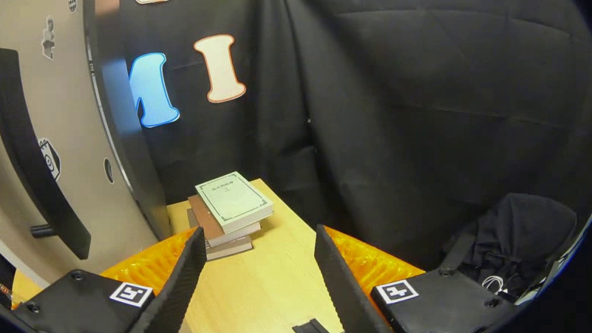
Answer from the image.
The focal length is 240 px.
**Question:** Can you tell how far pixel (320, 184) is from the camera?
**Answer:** About 108.1 cm.

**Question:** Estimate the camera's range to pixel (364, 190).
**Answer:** About 91.1 cm.

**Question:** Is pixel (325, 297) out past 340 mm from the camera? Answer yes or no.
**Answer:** Yes.

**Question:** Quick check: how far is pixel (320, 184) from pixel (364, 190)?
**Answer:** About 23.5 cm.

